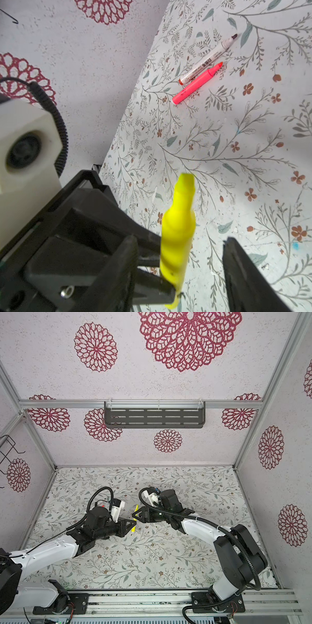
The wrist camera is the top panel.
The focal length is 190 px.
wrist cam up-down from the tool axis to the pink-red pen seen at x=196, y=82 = 26 millimetres up.
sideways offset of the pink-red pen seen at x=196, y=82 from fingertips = 33 millimetres right.
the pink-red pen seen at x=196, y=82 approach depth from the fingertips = 283 millimetres.
